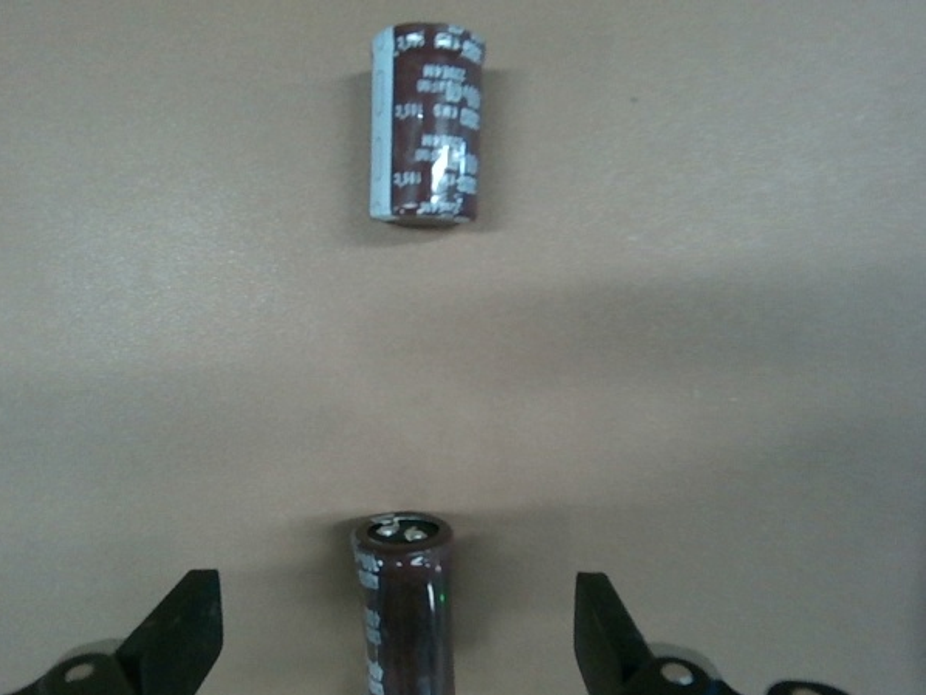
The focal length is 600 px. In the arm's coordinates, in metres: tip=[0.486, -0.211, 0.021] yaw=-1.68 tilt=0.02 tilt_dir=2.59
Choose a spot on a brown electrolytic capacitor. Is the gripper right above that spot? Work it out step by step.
Brown electrolytic capacitor: at (401, 548)
Where the gripper would land: (398, 602)
Error right in the picture ≈ 0.001 m
Error up in the picture ≈ 0.014 m
Picture right, in the arm's axes = (cos(yaw), sin(yaw)) = (cos(-1.68), sin(-1.68)) = (-0.109, -0.994)
Picture up, in the arm's axes = (-sin(yaw), cos(yaw)) = (0.994, -0.109)
Move = error right · picture right + error up · picture up = 0.001 · (-0.109, -0.994) + 0.014 · (0.994, -0.109) = (0.014, -0.003) m
Goal = tip + move = (0.486, -0.211) + (0.014, -0.003) = (0.500, -0.214) m
Distance to move = √(0.014² + (-0.003)²) = 0.014 m
Lined up (within 0.02 m)? 0.014 < 0.02, so yes
